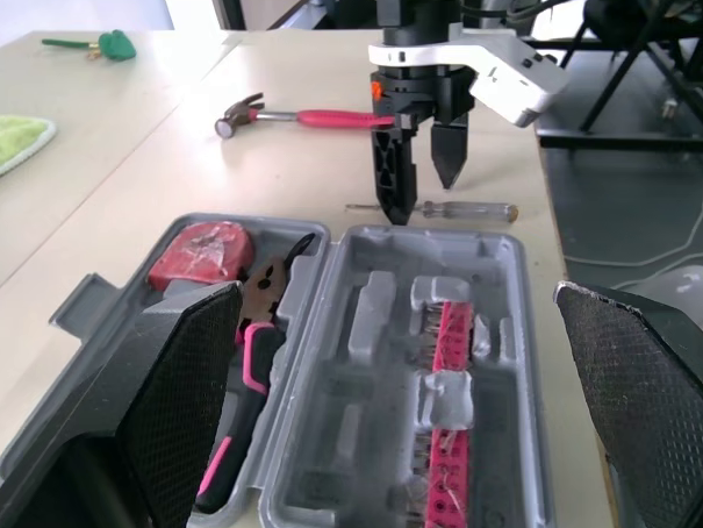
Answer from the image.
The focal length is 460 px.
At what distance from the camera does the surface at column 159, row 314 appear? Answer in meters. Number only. 0.075
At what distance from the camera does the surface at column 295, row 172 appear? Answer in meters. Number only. 0.408
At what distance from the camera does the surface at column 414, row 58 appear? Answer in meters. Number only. 0.266
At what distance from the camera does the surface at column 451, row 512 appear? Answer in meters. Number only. 0.191
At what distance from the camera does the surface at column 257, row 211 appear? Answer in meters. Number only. 0.370
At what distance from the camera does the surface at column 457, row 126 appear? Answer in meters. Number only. 0.324
